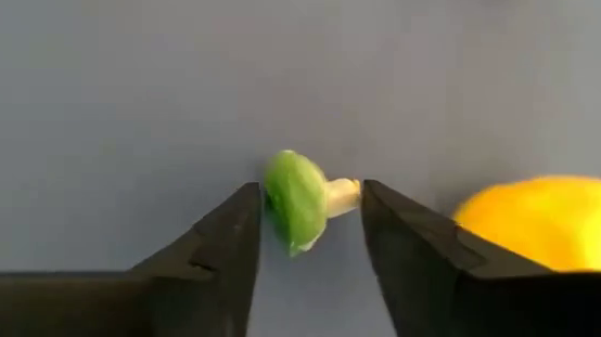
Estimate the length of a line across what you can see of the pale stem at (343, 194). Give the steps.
Real size ≈ 1.1 cm
Endpoints: (343, 179), (343, 214)
Size in the image = 214 - 179 = 35 px
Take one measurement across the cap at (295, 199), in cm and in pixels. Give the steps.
Real size ≈ 2.9 cm
Endpoints: (294, 152), (297, 254)
Size in the image = sqrt((297 - 294)^2 + (254 - 152)^2) = 102 px
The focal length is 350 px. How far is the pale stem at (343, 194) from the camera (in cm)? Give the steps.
Distance from the camera = focal length * real size / size in the image = 350 * 1.1 / 35 = 11.0 cm
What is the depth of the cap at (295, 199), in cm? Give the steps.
Distance from the camera = focal length * real size / size in the image = 350 * 2.9 / 102 = 10.0 cm
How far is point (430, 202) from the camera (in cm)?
13.0
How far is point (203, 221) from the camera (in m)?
0.08
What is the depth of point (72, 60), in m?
0.11
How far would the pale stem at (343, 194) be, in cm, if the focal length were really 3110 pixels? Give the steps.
Distance from the camera = focal length * real size / size in the image = 3110 * 1.1 / 35 = 97.7 cm
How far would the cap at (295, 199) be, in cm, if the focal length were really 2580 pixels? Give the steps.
Distance from the camera = focal length * real size / size in the image = 2580 * 2.9 / 102 = 73.4 cm
